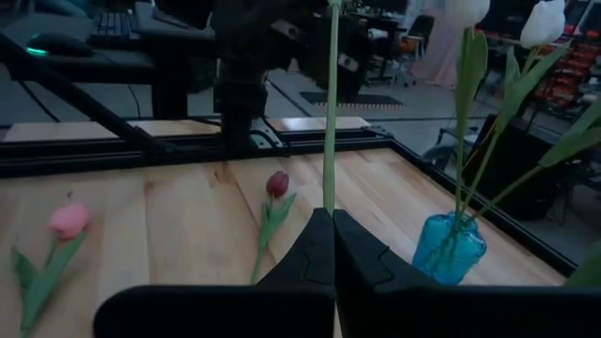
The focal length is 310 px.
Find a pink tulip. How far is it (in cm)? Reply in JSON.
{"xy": [69, 219], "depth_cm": 34.0}
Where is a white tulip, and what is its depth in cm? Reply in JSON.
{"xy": [546, 23], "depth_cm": 29.3}
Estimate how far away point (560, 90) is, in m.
3.306
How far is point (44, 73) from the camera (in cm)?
37.5
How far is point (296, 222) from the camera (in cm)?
43.7
